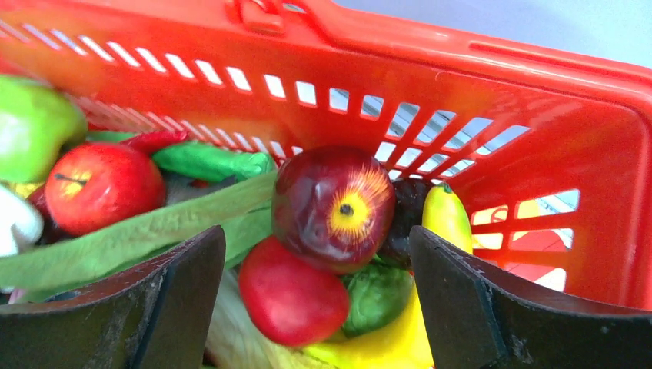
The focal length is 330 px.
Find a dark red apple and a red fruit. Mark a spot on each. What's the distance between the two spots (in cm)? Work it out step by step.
Dark red apple: at (334, 204), depth: about 17.4 cm
Red fruit: at (292, 300), depth: about 21.0 cm
Difference in the image plane: about 6.8 cm
Depth difference = 21.0 - 17.4 = 3.6 cm
Straight-line distance = sqrt(difference in the image plane^2 + depth difference^2) = sqrt(6.8^2 + 3.6^2) = 7.7 cm
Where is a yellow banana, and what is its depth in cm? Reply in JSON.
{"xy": [446, 219], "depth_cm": 17.8}
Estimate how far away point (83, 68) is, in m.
0.193
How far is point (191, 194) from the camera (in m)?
0.291
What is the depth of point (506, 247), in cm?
17.3
